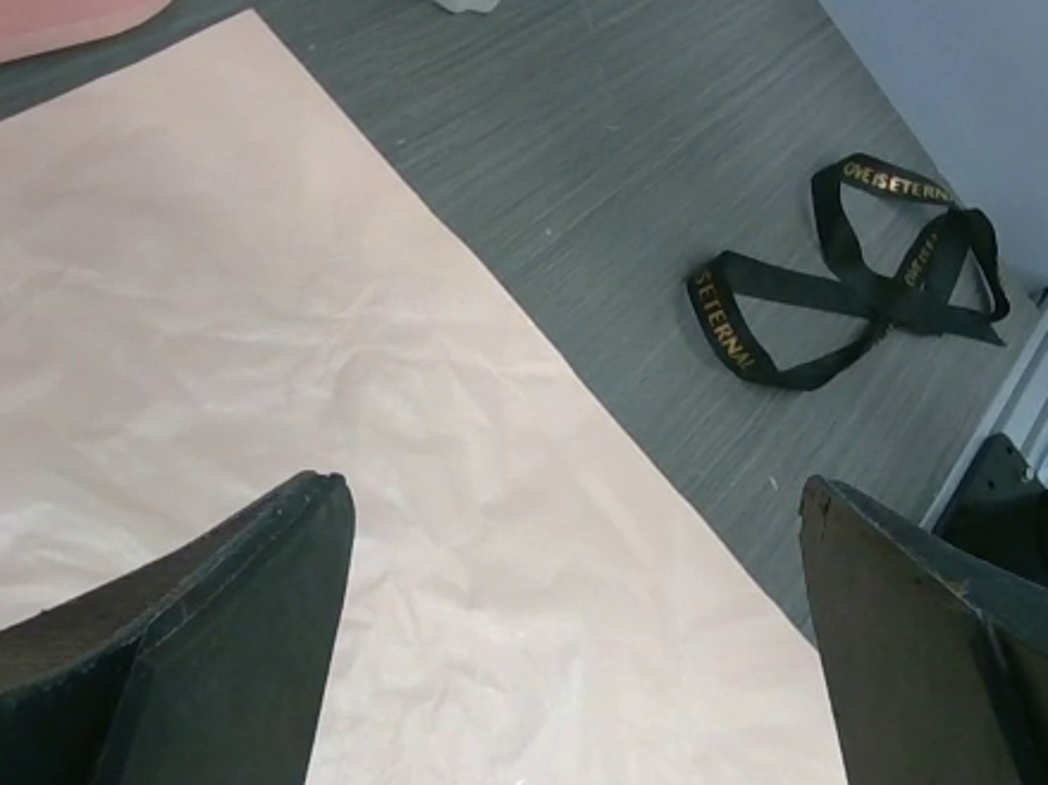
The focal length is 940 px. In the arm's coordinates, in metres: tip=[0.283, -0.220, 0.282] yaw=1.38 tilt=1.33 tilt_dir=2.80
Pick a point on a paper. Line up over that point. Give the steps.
Paper: pixel (158, 297)
Going straight down, the gripper lands at: (225, 662)
Offset right in the picture: about -0.048 m
Offset up in the picture: about 0.144 m
Picture right, in the arm's axes = (cos(yaw), sin(yaw)) = (cos(1.38), sin(1.38)) = (0.190, 0.982)
Picture up, in the arm's axes = (-sin(yaw), cos(yaw)) = (-0.982, 0.190)
Move = offset right * picture right + offset up * picture up = -0.048 * (0.190, 0.982) + 0.144 * (-0.982, 0.190) = (-0.151, -0.020) m
Goal = tip + move = (0.283, -0.220) + (-0.151, -0.020) = (0.132, -0.240) m
Length of the move = sqrt((-0.151)^2 + (-0.020)^2) = 0.152 m
Lined up before the move (within 0.02 m)? 0.152 >= 0.02, so no
